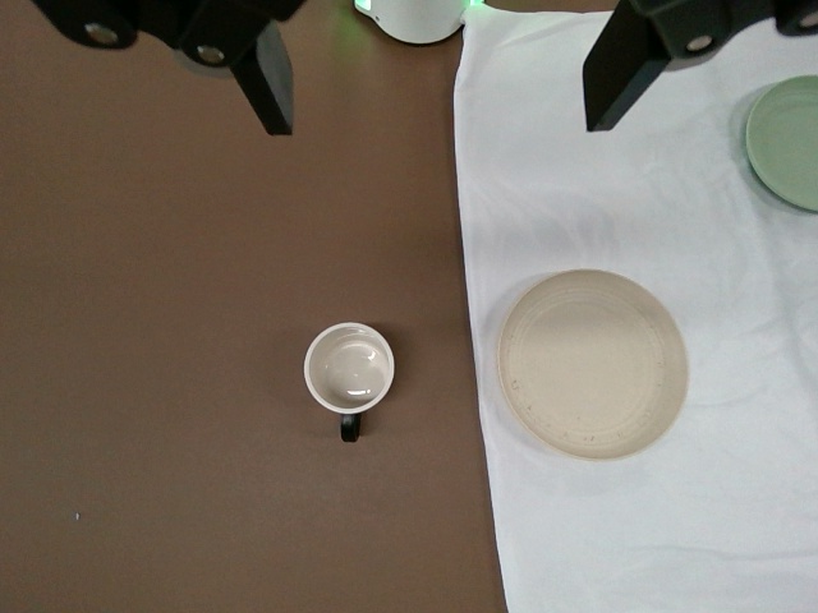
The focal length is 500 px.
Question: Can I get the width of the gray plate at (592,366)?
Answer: Just about 225 millimeters.

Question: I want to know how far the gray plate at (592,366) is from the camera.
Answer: Approximately 593 millimeters.

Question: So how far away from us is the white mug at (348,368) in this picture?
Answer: Roughly 595 millimeters from the viewpoint.

